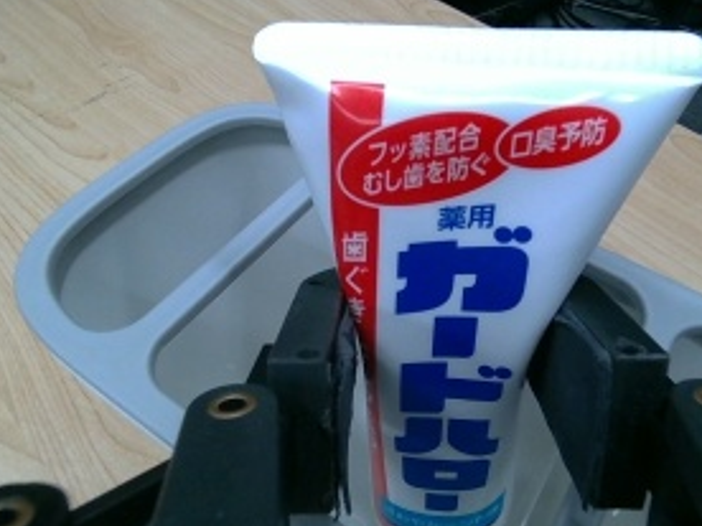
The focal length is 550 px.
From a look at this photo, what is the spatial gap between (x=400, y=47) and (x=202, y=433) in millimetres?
51

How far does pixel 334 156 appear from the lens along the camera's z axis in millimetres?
68

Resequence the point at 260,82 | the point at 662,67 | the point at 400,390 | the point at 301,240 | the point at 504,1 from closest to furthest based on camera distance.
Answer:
1. the point at 662,67
2. the point at 400,390
3. the point at 301,240
4. the point at 260,82
5. the point at 504,1

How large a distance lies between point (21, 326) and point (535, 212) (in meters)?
0.231

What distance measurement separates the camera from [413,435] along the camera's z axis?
0.287ft

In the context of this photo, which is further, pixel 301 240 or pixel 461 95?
pixel 301 240

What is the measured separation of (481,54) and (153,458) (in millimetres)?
186

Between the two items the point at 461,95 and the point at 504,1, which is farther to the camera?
the point at 504,1

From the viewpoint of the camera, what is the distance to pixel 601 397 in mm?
69

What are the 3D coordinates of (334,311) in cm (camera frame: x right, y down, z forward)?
(-0.2, 0.7, 8.5)

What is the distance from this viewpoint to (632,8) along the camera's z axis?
4.767 feet

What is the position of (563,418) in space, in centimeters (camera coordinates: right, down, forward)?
(3.1, 2.3, 7.8)

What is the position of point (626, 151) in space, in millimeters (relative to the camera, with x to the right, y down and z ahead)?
(33, -13, 63)

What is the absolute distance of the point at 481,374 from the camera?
0.081 metres

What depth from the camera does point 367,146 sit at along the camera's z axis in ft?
0.216

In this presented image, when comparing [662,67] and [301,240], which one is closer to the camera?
[662,67]

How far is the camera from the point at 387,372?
0.083 metres

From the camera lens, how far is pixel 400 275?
0.075 meters

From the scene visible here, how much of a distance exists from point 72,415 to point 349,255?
179 millimetres

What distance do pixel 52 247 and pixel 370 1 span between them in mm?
327

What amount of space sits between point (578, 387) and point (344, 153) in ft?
0.147

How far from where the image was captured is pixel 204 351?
0.110m

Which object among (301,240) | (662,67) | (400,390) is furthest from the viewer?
(301,240)
